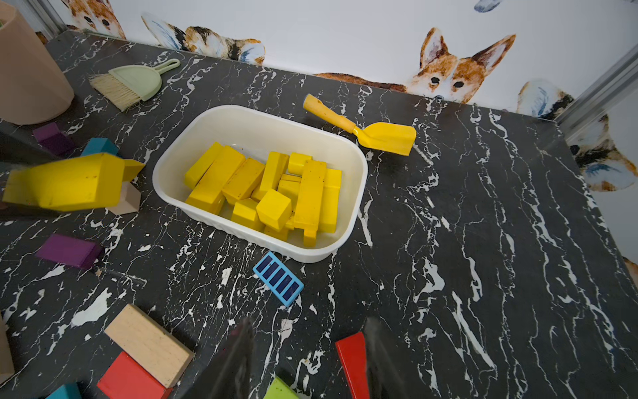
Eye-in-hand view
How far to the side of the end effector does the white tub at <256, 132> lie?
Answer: 8.5 centimeters left to line up with the white tub at <256, 132>.
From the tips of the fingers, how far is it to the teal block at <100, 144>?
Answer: Looks like 41.0 centimeters.
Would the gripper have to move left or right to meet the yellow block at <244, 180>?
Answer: Left, no doubt.
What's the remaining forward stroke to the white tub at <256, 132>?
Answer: Still 28.9 centimeters.
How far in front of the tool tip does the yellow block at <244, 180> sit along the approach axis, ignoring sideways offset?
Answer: 20.6 centimeters from the fingertips.
